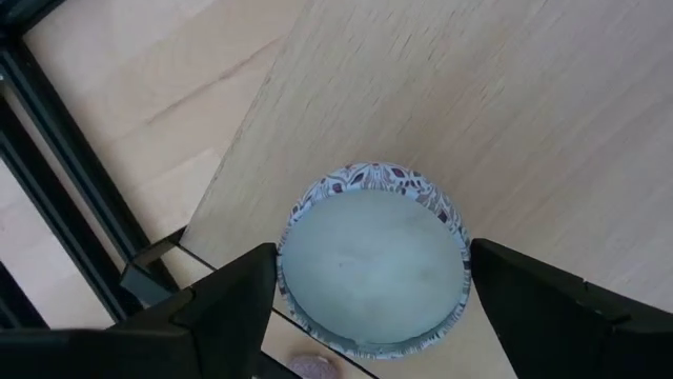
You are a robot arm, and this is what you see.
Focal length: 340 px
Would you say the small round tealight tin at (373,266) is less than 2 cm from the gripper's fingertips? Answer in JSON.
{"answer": true}
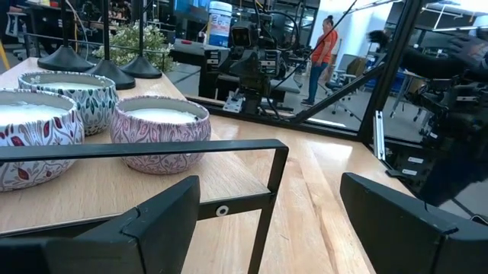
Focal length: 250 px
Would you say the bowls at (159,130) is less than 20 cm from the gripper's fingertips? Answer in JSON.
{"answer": true}
